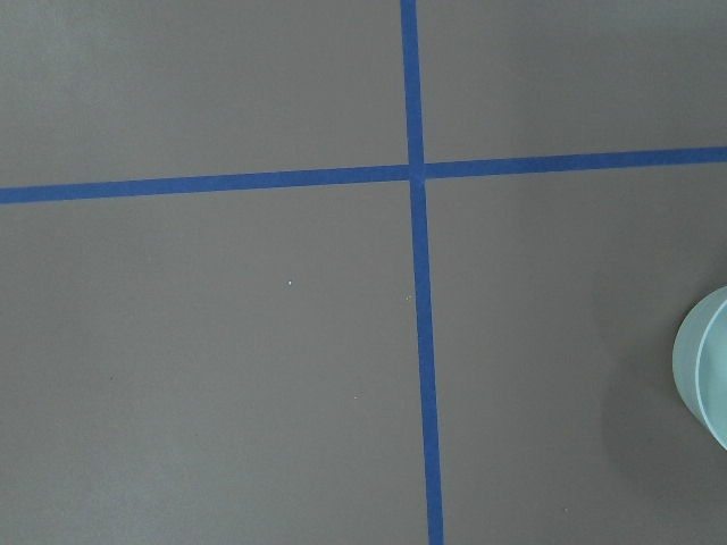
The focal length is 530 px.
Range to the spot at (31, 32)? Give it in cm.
34.3 centimeters
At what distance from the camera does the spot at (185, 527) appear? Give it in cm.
35.7 centimeters
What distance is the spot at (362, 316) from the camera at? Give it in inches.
13.8 inches
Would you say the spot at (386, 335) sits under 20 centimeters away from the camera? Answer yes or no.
no
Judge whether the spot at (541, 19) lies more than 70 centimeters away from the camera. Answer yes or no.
no
